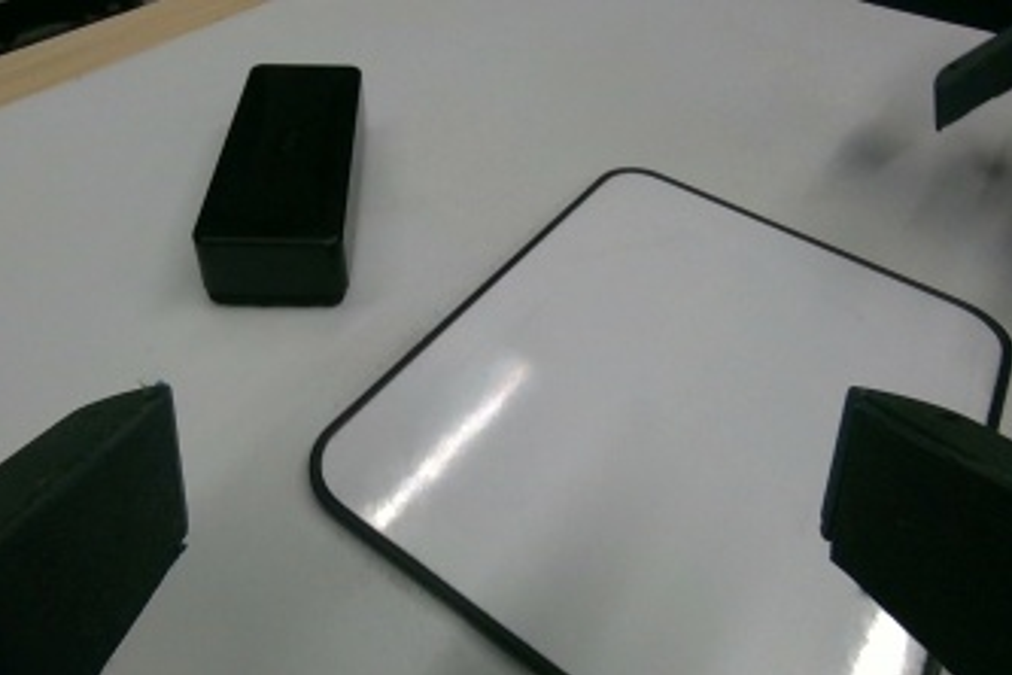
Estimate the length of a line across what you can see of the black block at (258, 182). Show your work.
Real size: about 4.9 cm
Opposite edges: (210, 180), (347, 188)
Size in the image = sqrt((347 - 210)^2 + (188 - 180)^2) = 137 px
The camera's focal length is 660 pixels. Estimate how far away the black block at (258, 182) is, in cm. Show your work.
Depth = focal length * real size / size in the image = 660 * 4.9 / 137 = 23.6 cm
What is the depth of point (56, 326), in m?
0.225
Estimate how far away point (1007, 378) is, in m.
0.220
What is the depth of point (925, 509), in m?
0.072
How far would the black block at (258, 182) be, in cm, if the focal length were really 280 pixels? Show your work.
Depth = focal length * real size / size in the image = 280 * 4.9 / 137 = 10.0 cm
